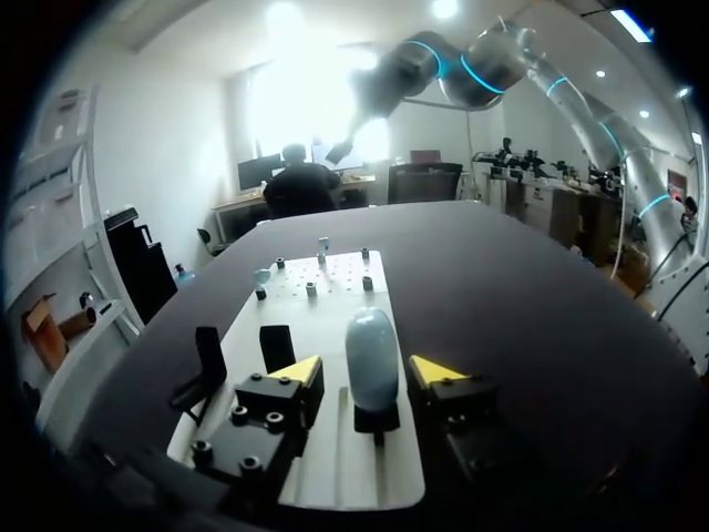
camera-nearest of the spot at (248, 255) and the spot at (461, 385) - The spot at (461, 385).
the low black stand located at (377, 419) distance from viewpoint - 0.091 m.
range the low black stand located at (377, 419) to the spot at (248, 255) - 0.405 m.
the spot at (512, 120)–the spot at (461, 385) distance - 3.005 m.
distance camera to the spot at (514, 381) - 0.122 m.
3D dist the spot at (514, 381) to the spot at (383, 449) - 0.098 m.
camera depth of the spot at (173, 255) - 1.473 m.
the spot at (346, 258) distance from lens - 0.319 m.
